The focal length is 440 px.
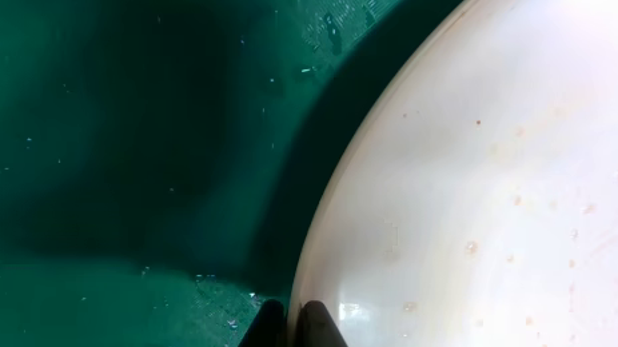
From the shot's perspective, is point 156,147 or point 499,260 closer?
point 156,147

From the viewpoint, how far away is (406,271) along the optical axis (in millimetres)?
106

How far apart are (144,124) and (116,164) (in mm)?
11

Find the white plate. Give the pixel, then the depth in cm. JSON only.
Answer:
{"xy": [505, 168], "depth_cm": 10.2}

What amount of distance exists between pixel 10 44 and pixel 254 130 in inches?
1.94

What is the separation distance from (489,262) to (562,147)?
3.2 centimetres

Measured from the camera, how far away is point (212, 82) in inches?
3.45

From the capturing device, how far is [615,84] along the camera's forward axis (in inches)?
3.95

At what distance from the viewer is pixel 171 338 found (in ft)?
0.342

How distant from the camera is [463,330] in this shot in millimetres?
114

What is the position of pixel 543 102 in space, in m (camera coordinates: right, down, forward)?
(0.052, -0.016, 0.098)

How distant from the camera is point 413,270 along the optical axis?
0.106 metres

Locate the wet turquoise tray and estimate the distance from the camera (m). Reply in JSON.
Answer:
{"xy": [66, 128], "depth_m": 0.085}

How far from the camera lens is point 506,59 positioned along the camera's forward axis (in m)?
0.094

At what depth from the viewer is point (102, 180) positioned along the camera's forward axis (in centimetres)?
9.0

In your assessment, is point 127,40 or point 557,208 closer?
point 127,40

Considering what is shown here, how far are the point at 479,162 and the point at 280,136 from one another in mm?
46

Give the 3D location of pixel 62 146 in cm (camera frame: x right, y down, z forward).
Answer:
(-5.1, -0.6, 8.6)

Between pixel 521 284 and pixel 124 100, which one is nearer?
pixel 124 100
